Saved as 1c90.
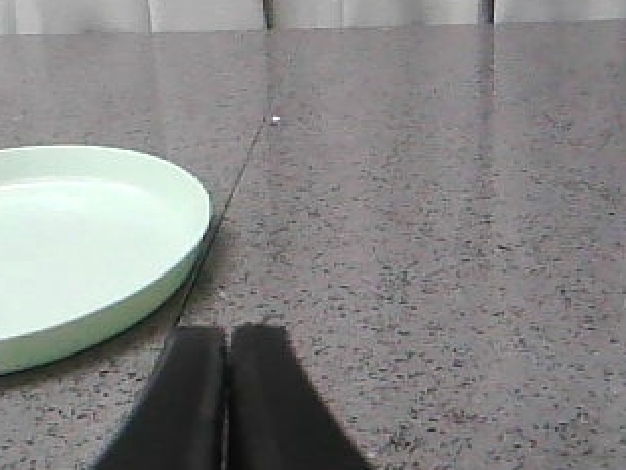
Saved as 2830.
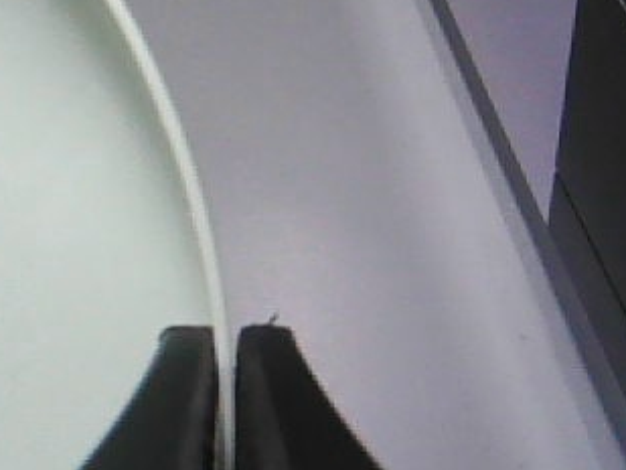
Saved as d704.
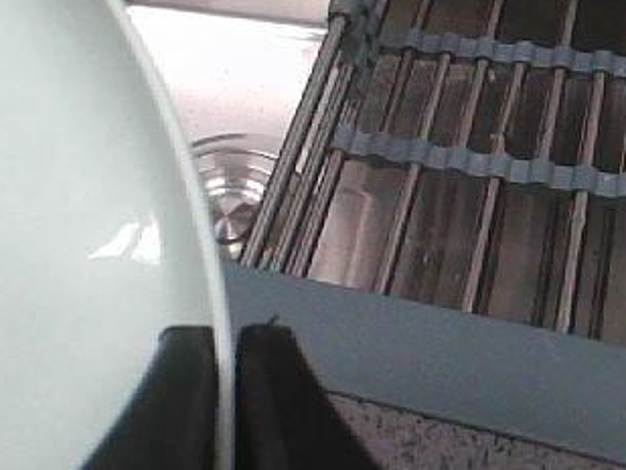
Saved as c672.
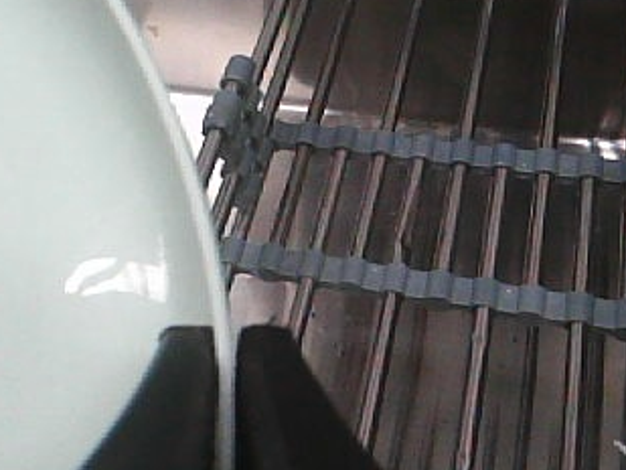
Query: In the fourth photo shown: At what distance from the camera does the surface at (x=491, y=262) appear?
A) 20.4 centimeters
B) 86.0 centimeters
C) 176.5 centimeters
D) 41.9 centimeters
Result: D)
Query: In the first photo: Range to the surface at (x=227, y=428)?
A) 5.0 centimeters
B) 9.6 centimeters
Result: B)
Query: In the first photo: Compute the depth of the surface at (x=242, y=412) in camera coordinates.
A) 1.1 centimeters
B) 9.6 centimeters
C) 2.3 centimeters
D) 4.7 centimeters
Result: B)
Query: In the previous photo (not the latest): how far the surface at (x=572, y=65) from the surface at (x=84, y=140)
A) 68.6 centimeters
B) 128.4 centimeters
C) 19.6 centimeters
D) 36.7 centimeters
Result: D)
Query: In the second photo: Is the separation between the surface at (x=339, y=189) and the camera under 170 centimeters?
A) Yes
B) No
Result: A)
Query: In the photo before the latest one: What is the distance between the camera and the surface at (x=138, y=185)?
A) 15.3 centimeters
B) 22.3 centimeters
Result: A)
